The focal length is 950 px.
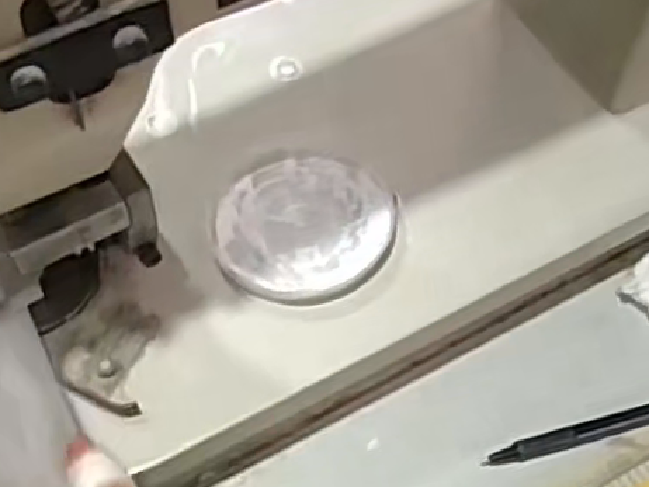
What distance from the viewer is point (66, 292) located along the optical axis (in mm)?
442

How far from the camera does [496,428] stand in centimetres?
45.9

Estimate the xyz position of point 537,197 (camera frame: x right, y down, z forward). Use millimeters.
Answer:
(106, -23, 480)

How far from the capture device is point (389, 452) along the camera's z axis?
0.456 m

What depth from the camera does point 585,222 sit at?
1.530 feet

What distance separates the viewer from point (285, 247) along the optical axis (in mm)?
454

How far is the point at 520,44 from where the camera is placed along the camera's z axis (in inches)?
20.90

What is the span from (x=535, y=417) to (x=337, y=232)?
0.132m

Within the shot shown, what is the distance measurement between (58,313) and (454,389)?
197 mm

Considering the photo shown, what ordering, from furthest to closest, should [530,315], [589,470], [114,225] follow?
[530,315] > [589,470] > [114,225]

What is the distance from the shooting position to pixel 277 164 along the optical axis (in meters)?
0.481

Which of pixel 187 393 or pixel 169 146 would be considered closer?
pixel 187 393

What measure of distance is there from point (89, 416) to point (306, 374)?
9.7cm

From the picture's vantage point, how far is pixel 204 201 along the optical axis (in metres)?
0.471

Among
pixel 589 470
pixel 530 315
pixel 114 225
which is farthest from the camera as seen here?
pixel 530 315

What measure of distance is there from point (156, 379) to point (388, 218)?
13.7 centimetres

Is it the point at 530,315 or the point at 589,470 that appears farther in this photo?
the point at 530,315

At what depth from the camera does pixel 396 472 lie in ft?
1.479

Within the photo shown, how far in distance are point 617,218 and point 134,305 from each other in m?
0.236

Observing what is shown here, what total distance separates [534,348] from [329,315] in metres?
0.119

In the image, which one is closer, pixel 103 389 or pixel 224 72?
pixel 103 389

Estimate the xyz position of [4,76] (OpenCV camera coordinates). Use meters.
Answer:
(-0.094, -0.049, 0.278)

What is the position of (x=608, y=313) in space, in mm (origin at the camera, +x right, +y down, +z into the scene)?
(147, 37, 497)
